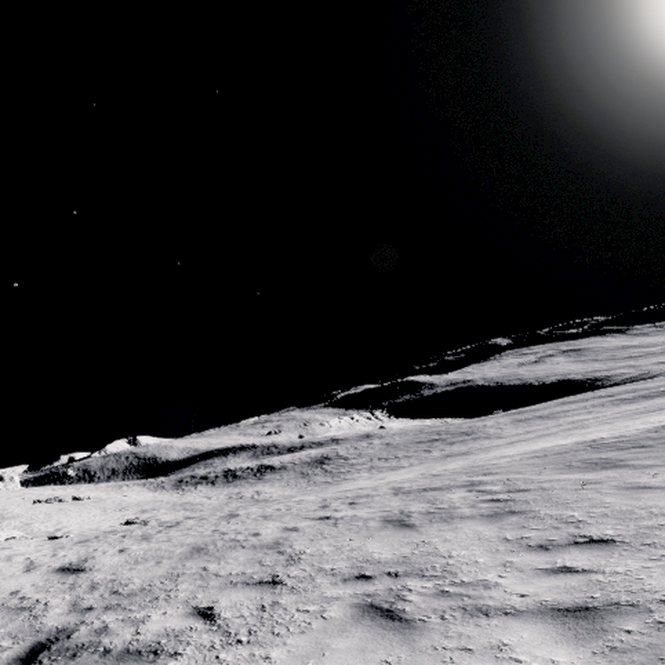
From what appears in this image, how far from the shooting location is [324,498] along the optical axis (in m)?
15.1

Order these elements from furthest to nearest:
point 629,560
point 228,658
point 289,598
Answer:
1. point 289,598
2. point 629,560
3. point 228,658

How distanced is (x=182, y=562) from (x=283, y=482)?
146 feet

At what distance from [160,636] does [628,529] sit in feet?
18.6

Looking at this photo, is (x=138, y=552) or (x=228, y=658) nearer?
(x=228, y=658)

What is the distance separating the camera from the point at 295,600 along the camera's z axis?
205 inches

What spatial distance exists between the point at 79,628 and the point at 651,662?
19.8 feet

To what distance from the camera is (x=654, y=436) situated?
47.6 feet

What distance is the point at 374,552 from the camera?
670 cm

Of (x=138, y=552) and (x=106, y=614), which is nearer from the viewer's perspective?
(x=106, y=614)

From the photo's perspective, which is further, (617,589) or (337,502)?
(337,502)

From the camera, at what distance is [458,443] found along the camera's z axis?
51.1 metres

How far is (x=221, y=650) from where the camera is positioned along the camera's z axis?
13.1 feet

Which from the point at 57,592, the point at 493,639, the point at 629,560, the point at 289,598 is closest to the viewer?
the point at 493,639

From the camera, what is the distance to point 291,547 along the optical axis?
25.7ft

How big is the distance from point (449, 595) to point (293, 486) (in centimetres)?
4391

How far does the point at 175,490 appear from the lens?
197 ft

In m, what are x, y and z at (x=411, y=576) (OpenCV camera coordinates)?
(0.93, 2.98, 5.49)

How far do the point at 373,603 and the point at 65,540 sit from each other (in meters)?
14.9

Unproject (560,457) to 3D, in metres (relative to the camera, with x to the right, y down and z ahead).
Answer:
(6.84, 3.87, 14.11)

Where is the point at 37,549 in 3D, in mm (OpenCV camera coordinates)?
(-8741, 6482, 12367)

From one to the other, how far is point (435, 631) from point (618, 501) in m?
4.78

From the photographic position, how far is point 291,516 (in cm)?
1154
